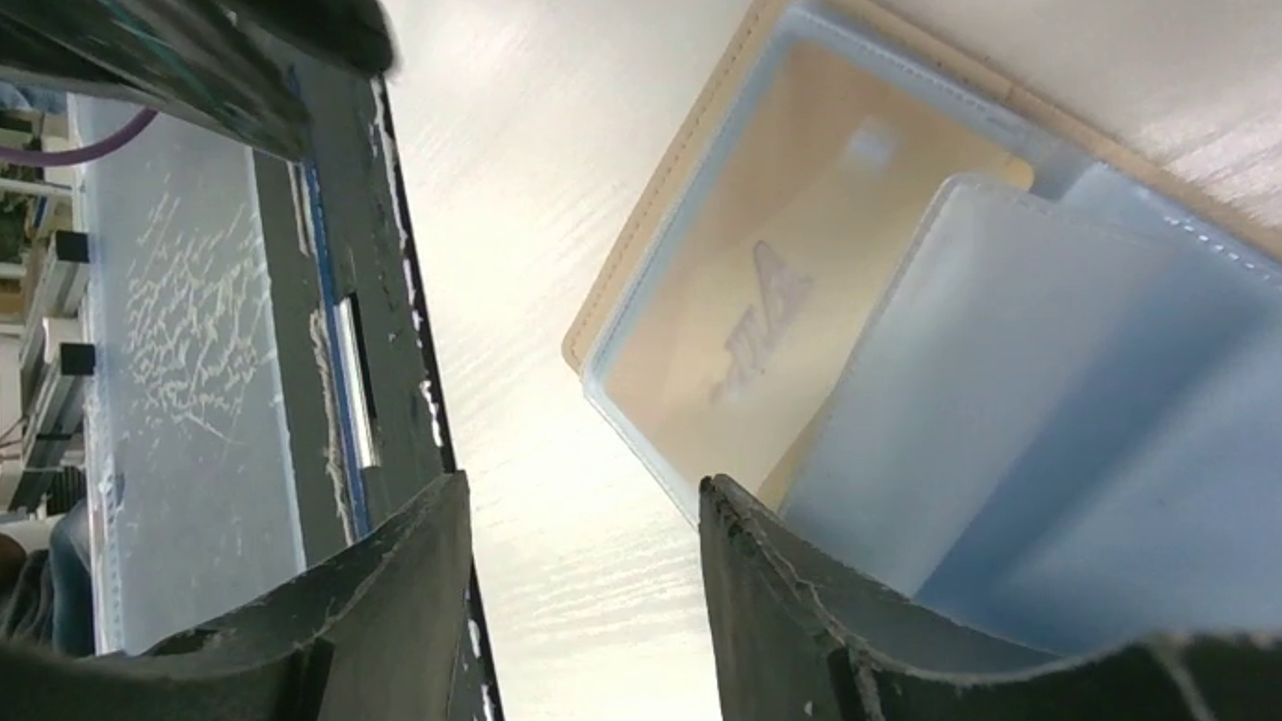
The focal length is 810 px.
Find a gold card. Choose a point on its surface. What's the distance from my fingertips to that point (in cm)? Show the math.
Where the fingertips would meet: at (581, 489), depth ≈ 15.0 cm
Gold card: at (729, 359), depth ≈ 16.6 cm
Forward = object depth − fingertip depth = 16.6 − 15.0 = 1.6 cm
Right of the fingertips ≈ 3.0 cm
Down from the fingertips ≈ -2.5 cm
Total distance = √(forward² + right² + down²) = √(1.6² + 3.0² + (-2.5)²) = 4.2 cm
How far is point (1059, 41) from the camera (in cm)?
12.7
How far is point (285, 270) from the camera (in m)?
0.360
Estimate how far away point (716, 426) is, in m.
0.169
